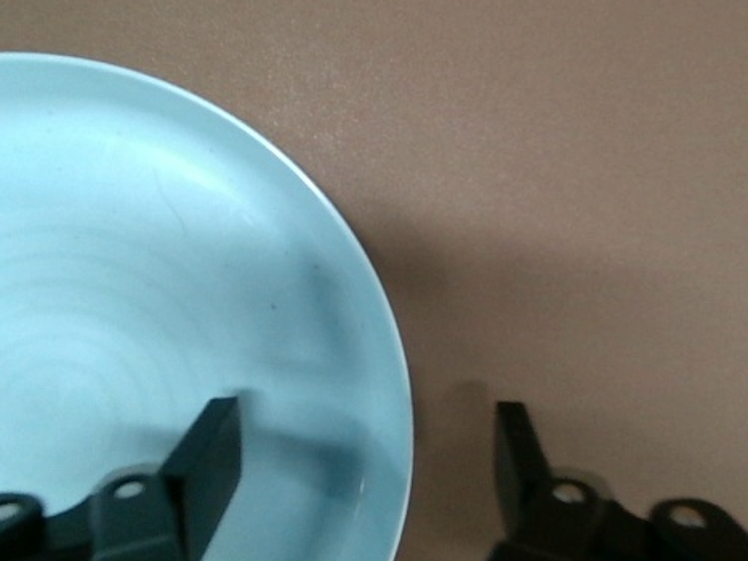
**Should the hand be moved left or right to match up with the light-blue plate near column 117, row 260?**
Left

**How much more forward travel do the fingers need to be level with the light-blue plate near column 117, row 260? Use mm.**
5 millimeters

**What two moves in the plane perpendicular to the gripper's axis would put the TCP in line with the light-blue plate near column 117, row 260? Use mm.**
Left: 67 millimeters; up: 45 millimeters

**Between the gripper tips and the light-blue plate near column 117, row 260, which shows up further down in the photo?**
The gripper tips

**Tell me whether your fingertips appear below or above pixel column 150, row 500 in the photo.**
Above

